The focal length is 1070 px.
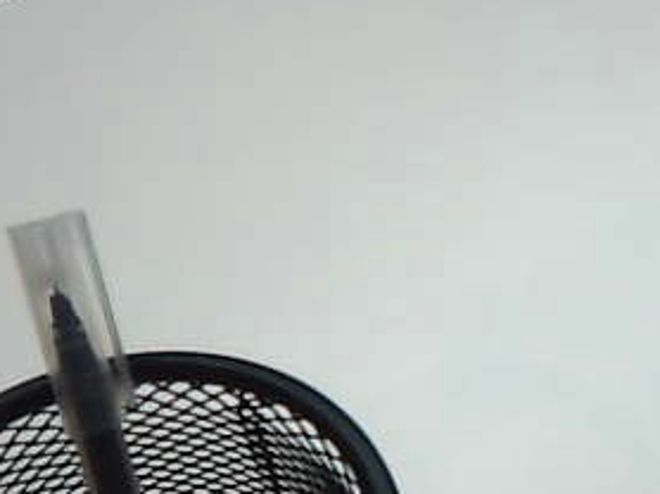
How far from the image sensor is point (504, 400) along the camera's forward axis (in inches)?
11.69

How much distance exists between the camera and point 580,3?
443 mm

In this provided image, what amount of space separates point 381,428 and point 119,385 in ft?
0.414

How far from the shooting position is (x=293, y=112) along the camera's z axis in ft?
1.356

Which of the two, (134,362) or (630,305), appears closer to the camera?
(134,362)

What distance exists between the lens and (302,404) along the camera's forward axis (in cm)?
18.0

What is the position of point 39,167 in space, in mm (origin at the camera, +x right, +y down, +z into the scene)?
(-105, -28, 408)

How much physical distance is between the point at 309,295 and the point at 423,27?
155 millimetres

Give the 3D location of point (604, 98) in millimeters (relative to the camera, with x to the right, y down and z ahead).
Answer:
(100, -54, 394)

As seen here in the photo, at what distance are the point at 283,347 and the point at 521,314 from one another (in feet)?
0.237

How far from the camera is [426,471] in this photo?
0.928ft

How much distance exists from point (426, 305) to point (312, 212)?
0.061 meters

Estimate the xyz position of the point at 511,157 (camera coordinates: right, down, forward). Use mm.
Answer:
(63, -31, 376)

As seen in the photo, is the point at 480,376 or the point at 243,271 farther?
the point at 243,271

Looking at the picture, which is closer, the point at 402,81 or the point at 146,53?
the point at 402,81

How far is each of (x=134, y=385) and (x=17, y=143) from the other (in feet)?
0.829

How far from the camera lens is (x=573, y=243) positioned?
0.340 meters

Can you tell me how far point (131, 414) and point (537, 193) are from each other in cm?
20.2

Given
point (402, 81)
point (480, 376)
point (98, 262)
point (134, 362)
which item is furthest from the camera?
point (402, 81)

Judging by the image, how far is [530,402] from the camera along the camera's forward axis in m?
0.295

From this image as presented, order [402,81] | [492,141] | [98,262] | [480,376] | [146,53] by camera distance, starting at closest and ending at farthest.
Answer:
[480,376]
[98,262]
[492,141]
[402,81]
[146,53]

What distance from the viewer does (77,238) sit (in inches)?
14.38

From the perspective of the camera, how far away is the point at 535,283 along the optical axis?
0.329 metres
